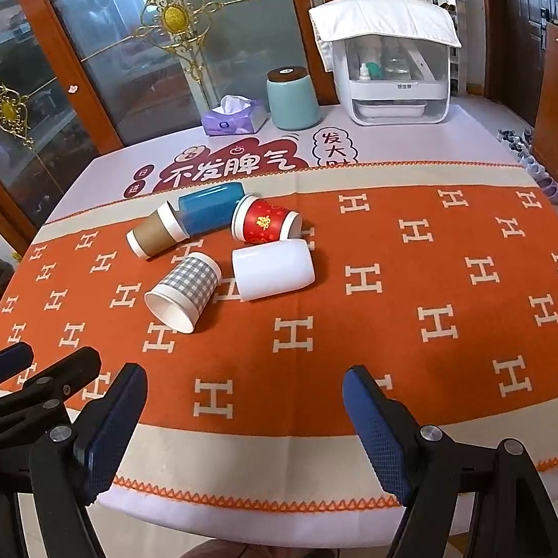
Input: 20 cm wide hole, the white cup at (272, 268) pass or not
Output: Yes
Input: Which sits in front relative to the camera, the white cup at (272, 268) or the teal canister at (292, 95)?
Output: The white cup
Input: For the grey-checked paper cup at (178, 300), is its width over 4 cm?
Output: Yes
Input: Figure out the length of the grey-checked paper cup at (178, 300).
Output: Around 10.9 cm
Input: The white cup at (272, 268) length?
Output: Around 9.5 cm
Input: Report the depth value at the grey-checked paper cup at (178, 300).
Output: Around 36.8 cm
